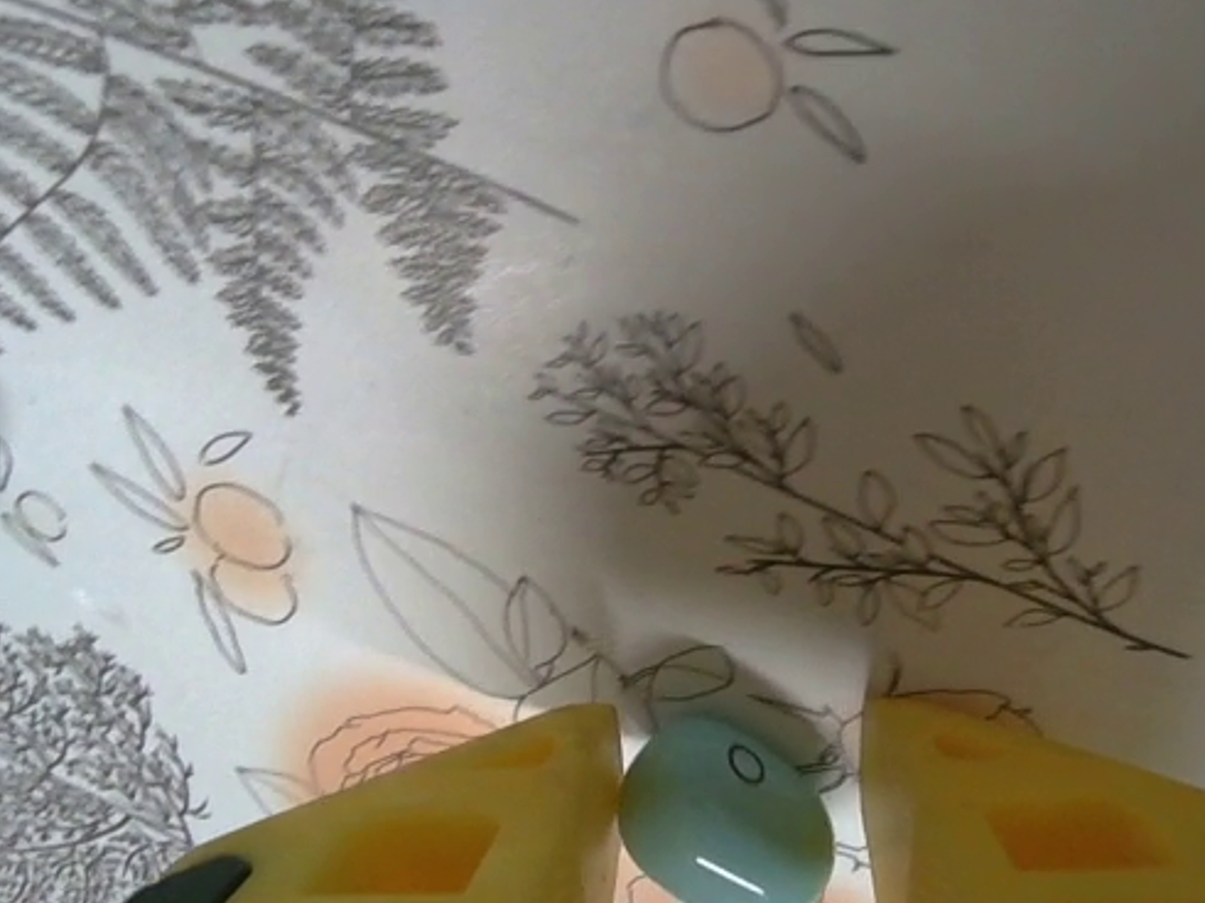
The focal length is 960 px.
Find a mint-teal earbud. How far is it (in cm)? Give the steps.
Location: (725, 835)
Edges: (638, 753), (816, 899)
Size in the image = sqrt((816 - 638)^2 + (899 - 753)^2) = 230 px
Actual size: about 2.2 cm
Distance from the camera = focal length * actual size / size in the image = 960 * 2.2 / 230 = 9.2 cm
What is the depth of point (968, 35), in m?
0.06
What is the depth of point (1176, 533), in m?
0.08
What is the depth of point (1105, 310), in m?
0.07
